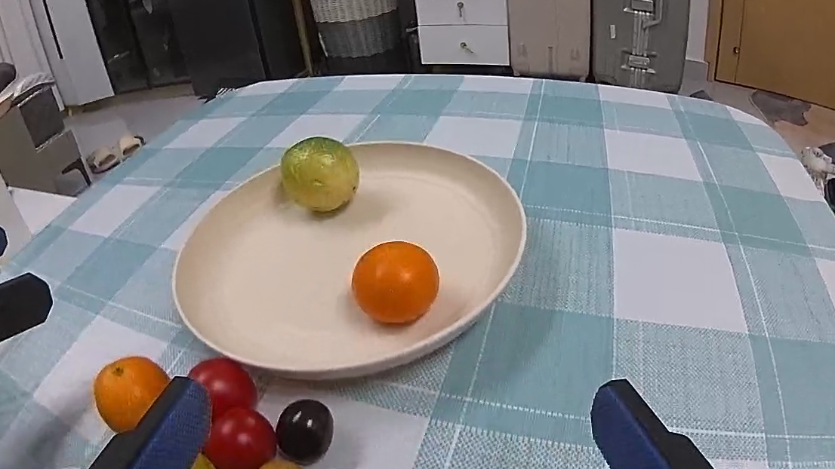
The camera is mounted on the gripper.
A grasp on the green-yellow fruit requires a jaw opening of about 2.0 inches.
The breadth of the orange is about 1.6 inches.
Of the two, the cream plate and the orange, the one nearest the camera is the orange.
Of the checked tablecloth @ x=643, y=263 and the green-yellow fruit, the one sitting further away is the green-yellow fruit.
